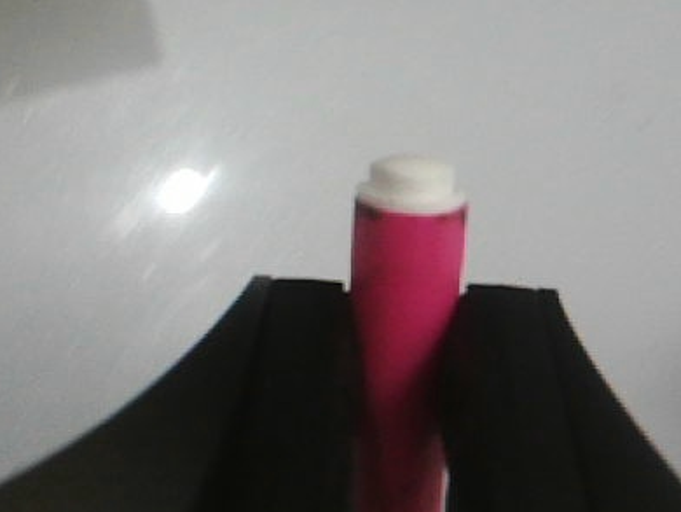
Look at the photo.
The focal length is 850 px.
1. Checking: how far is the spot at pixel (570, 103) from my camera right now? Tell me briefly.
Roughly 13.5 inches.
2. what depth is the pink marker near (405, 350) at
Tell me briefly.
Estimated at 4.3 inches.
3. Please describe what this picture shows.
The picture shows a pink, marker-like cylinder with a white end held between two black gripper jaws above a pale, glossy surface with a bright reflection.
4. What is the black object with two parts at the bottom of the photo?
It appears to be the pair of jaws of a gripper.
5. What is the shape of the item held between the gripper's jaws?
It is a long, narrow cylinder.
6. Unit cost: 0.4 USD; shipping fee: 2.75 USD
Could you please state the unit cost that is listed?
The listed unit cost is 0.4 USD.
7. Camera distance of the spot at pixel (297, 373)? Tell me briefly.
3.9 inches.
